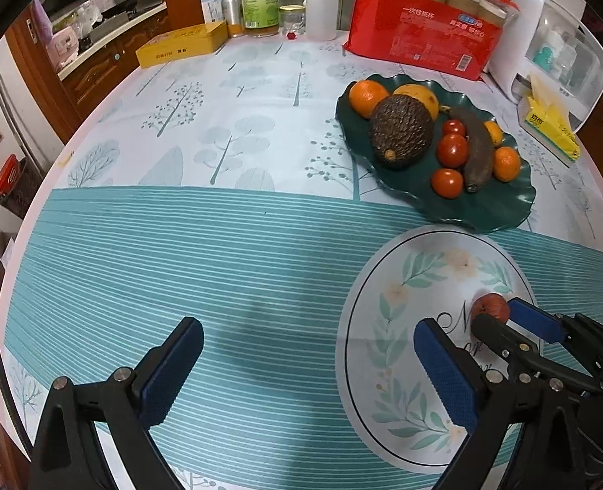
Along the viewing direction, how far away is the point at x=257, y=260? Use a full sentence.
The point at x=257, y=260 lies at roughly 19 centimeters from the camera.

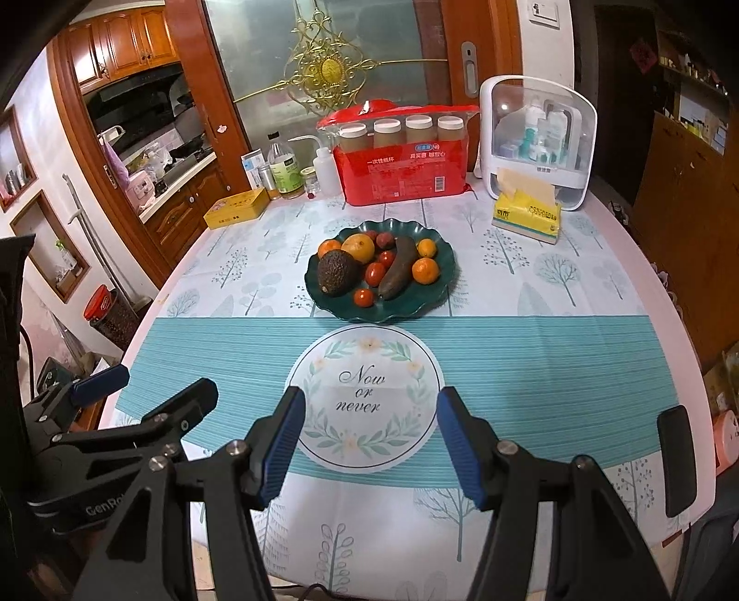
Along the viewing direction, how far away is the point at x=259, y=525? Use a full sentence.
The point at x=259, y=525 lies at roughly 24 centimeters from the camera.

